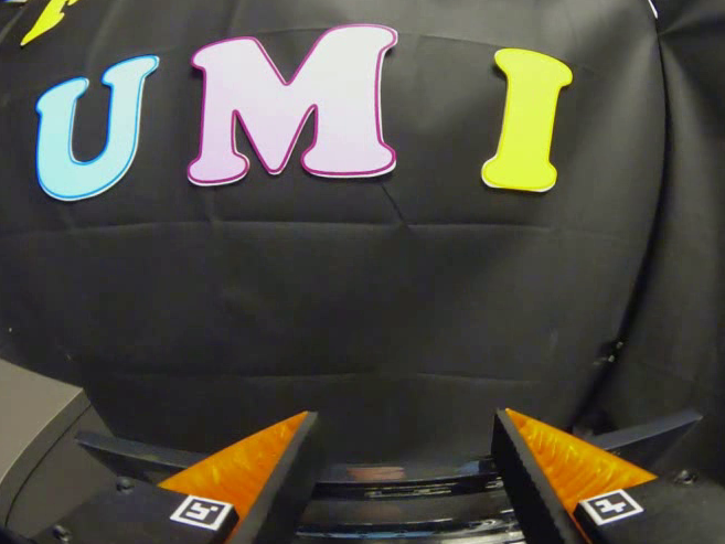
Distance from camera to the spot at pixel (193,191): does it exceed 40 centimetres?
yep
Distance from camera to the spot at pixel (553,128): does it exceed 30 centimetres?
yep
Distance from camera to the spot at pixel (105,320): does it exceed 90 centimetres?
nope
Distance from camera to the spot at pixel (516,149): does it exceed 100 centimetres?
nope
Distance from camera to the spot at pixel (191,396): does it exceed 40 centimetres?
yep
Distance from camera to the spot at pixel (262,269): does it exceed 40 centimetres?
yep
